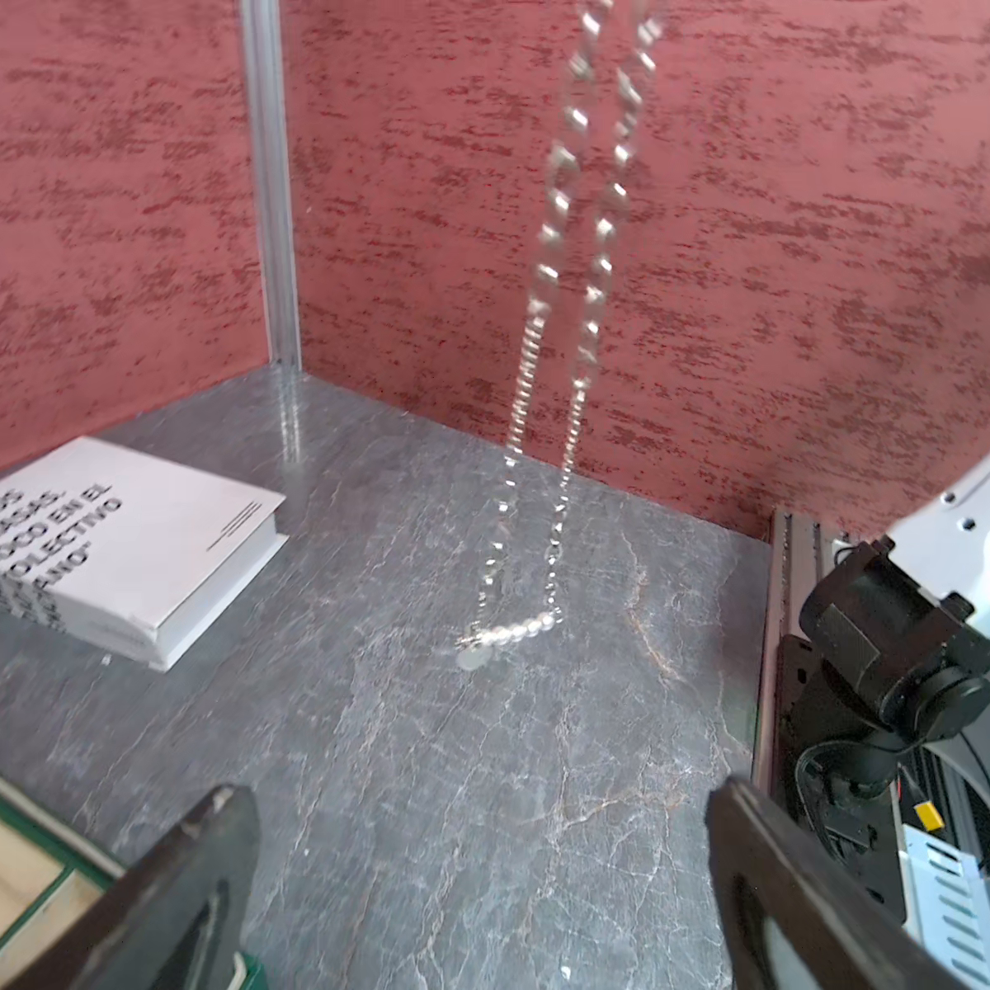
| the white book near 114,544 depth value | 42 centimetres |
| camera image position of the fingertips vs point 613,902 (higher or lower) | higher |
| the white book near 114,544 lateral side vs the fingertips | left |
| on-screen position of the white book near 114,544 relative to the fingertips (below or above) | above |
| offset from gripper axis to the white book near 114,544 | 28 centimetres left, 14 centimetres down |
